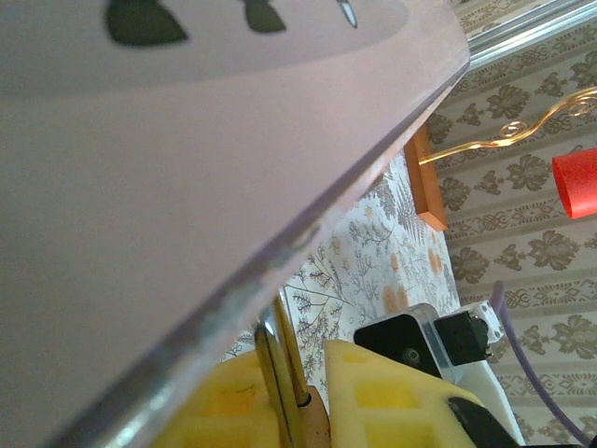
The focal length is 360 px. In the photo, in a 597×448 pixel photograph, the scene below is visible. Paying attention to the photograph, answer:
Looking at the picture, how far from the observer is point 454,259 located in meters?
0.689

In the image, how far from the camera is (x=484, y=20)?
64.6 cm

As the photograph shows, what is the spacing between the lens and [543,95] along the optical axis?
64.5 centimetres

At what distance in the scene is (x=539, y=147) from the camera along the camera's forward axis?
636 mm

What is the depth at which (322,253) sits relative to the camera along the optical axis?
9.85 inches

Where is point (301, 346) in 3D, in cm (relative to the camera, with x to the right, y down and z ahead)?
(0.0, 6.9, 20.4)

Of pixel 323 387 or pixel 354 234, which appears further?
pixel 354 234

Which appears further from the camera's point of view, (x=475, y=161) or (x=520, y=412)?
(x=475, y=161)

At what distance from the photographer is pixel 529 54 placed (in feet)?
2.187

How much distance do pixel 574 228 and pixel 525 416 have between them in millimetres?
322

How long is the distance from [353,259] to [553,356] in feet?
1.664

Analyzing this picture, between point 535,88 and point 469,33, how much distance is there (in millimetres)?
158

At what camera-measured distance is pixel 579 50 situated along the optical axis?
24.60 inches

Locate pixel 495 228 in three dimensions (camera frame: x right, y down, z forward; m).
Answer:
(0.353, 0.007, 0.657)

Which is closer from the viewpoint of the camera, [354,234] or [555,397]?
[354,234]

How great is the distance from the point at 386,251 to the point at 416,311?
0.186 meters

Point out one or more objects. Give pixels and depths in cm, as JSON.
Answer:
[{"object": "shackle", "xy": [275, 369], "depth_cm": 6.9}]

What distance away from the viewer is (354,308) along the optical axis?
0.273 metres
